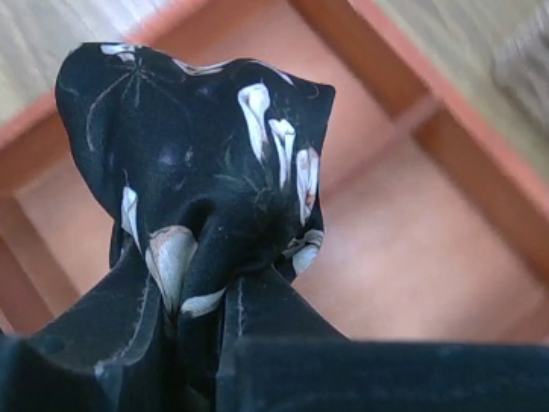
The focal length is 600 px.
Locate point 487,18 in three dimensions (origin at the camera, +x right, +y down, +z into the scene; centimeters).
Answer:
(9.5, -8.4, 26.6)

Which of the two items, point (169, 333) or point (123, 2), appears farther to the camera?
point (123, 2)

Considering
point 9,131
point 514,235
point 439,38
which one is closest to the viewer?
point 9,131

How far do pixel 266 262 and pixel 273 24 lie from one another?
181mm

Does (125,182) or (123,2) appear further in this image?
(123,2)

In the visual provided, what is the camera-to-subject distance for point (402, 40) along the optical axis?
0.214m

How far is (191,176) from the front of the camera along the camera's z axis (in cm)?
9.8

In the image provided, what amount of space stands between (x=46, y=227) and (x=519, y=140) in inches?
8.06

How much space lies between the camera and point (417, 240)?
24.9cm

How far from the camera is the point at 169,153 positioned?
0.328 feet

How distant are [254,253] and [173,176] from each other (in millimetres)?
19

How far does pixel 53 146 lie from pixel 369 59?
133 mm

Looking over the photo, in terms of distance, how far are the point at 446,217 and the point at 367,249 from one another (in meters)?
0.035

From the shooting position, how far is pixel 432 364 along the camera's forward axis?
0.034m

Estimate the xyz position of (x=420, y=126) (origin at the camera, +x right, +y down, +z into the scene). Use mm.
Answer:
(58, -32, 239)

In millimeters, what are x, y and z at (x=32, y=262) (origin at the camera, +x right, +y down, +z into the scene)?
(-102, 24, 246)

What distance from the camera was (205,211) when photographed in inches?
3.79

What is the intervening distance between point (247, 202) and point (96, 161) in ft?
0.100

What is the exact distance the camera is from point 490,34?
265mm

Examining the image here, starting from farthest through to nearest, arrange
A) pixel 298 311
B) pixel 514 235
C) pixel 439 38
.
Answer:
pixel 439 38 → pixel 514 235 → pixel 298 311

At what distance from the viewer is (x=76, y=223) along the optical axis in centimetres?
25.0

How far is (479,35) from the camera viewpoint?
0.869ft
